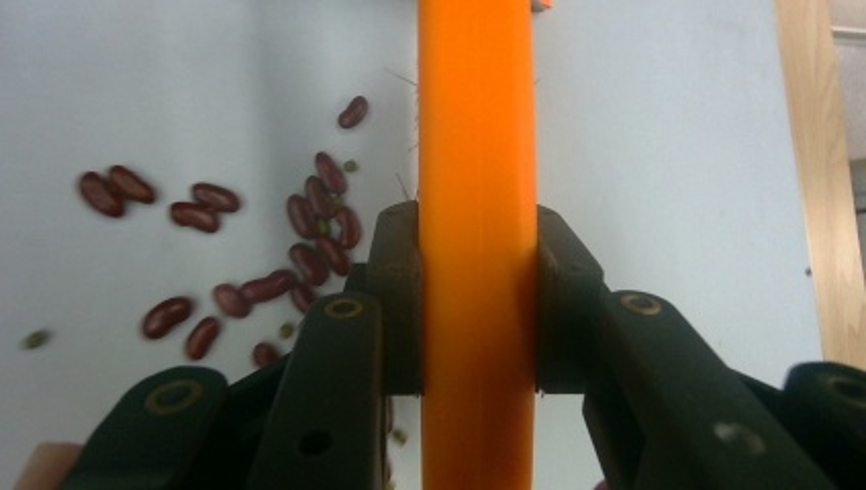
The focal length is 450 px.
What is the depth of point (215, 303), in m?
0.146
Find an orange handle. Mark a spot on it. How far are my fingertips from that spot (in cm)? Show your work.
Where the fingertips would meet: pixel (467, 270), depth ≈ 11.2 cm
Orange handle: pixel (478, 225), depth ≈ 6.9 cm
Ahead = object depth - fingertip depth = 6.9 - 11.2 = -4.3 cm
Right of the fingertips ≈ -0.2 cm
Down from the fingertips ≈ -0.9 cm
Distance = √(ahead² + right² + down²) = √((-4.3)² + (-0.2)² + (-0.9)²) = 4.4 cm
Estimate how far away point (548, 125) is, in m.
0.200
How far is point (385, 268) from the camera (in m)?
0.067
